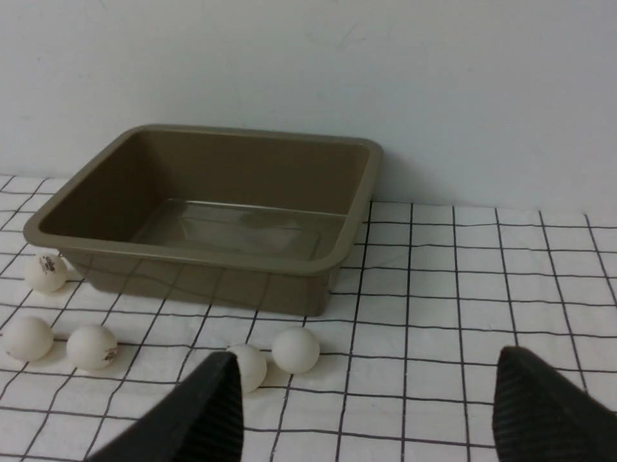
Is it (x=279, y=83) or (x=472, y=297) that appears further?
(x=279, y=83)

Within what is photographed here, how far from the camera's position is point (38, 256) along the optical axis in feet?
1.968

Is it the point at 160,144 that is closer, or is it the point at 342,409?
the point at 342,409

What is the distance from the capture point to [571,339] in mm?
500

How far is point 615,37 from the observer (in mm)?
524

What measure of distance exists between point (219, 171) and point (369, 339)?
289 millimetres

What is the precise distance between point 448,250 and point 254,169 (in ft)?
0.785

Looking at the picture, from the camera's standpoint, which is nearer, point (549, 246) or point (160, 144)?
point (549, 246)

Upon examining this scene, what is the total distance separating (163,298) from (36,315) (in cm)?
12.3

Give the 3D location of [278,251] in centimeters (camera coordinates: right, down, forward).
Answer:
(-3.2, 2.3, 63.4)

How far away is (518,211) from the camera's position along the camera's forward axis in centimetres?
65.8

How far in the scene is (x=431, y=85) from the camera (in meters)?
0.596

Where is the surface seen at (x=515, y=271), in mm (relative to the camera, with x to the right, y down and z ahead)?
(210, 41, 578)

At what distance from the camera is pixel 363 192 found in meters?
0.555

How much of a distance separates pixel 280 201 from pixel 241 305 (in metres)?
0.171

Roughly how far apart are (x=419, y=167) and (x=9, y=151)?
21.01 inches

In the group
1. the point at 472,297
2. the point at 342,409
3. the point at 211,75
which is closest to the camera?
the point at 342,409

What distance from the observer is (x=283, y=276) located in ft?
1.646

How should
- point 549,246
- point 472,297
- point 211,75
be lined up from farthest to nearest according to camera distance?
1. point 211,75
2. point 549,246
3. point 472,297

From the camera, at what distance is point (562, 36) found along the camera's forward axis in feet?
1.757

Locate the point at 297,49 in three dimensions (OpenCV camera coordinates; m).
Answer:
(-0.011, -0.188, 0.609)

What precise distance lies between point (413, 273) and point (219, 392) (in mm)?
504

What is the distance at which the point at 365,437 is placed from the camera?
1.449ft
